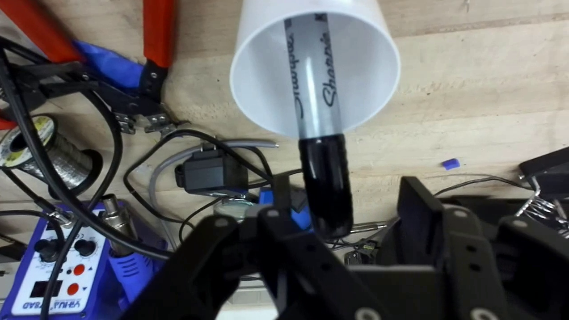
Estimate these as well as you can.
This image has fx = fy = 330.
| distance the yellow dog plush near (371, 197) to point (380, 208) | yellow dog plush not visible |
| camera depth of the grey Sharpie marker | 143 millimeters |
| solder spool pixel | (72, 155) |
